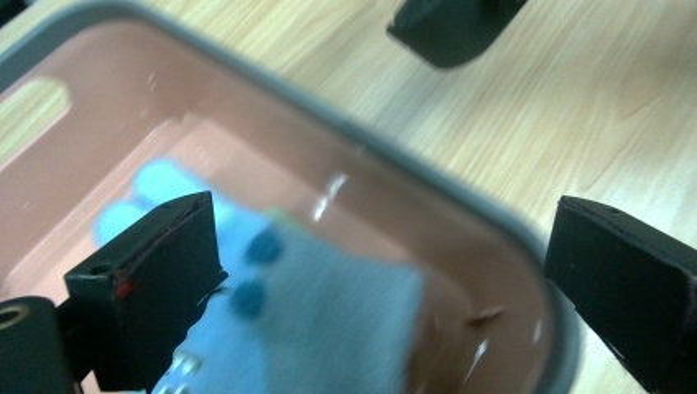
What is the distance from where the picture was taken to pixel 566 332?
0.331 ft

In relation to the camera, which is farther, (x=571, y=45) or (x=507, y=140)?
(x=571, y=45)

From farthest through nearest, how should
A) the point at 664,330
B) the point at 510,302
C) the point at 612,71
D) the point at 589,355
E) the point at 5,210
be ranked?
the point at 612,71 > the point at 5,210 > the point at 589,355 > the point at 510,302 > the point at 664,330

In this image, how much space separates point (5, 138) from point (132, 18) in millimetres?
94

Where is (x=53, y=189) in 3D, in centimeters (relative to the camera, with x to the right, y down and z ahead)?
(-18.0, -0.5, 21.6)

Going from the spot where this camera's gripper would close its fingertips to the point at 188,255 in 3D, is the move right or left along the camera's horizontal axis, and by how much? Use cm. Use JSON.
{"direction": "left", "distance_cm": 4.4}

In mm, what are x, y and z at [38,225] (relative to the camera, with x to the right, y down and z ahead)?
(-192, 18, 219)

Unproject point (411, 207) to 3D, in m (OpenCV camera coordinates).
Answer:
(0.027, 0.004, 0.151)

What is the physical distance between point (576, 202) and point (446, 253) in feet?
0.279

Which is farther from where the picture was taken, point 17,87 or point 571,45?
point 571,45

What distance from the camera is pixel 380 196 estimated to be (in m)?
0.164

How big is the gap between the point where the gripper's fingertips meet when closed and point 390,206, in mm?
53

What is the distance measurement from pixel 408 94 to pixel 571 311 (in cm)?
18.0

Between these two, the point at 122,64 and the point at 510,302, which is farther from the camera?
the point at 122,64

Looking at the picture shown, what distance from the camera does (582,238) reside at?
0.257 feet

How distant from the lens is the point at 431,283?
7.45 inches

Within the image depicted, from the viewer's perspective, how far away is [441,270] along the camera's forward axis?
185mm

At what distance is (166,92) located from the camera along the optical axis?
0.233 metres

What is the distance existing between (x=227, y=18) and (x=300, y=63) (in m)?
0.085

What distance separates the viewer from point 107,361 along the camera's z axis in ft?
0.199

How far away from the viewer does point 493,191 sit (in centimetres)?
21.1

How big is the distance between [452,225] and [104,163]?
0.226 m

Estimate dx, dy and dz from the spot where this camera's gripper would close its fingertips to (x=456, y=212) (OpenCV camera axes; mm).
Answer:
(29, -2, 15)

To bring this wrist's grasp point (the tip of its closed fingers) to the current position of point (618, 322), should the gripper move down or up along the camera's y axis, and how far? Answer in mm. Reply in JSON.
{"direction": "down", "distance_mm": 17}

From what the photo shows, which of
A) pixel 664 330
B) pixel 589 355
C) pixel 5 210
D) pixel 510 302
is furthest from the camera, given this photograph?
pixel 5 210

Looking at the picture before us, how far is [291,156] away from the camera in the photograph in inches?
8.41

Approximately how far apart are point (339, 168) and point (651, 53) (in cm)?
23.1
